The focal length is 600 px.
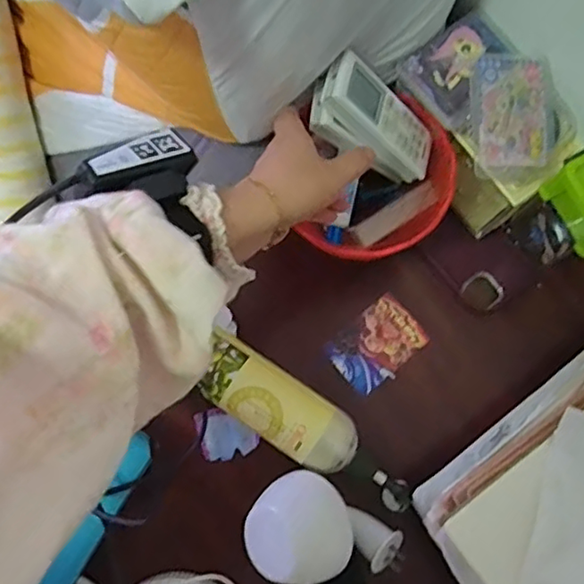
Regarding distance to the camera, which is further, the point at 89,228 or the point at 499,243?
the point at 499,243

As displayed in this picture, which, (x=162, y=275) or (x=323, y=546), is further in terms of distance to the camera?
(x=323, y=546)

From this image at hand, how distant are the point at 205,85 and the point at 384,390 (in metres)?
0.319

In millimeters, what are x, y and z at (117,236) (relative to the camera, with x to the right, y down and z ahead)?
(-90, -29, 311)

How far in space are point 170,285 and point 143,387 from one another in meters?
0.085

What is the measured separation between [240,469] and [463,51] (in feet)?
1.388

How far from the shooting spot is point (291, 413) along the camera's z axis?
510mm

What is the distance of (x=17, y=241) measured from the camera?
30.2cm

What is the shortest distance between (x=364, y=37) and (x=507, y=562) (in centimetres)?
41.7

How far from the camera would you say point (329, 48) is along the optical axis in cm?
45.3

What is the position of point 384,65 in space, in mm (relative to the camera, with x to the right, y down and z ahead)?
(80, -197, 522)

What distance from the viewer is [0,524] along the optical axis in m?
0.213

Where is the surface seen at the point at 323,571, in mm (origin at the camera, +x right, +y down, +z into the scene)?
(26, 225, 485)

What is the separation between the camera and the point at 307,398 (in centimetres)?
52.4

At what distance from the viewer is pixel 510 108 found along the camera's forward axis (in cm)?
49.6

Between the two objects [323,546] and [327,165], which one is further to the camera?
[323,546]

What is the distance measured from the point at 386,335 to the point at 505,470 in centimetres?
17.0

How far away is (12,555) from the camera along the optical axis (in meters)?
0.216

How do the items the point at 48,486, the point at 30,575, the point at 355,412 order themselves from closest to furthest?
the point at 30,575, the point at 48,486, the point at 355,412

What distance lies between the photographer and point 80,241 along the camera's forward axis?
296 millimetres

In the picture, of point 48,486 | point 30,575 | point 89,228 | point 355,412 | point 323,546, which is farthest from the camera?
point 355,412

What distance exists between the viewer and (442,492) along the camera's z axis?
497 mm

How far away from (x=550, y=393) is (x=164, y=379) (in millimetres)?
342
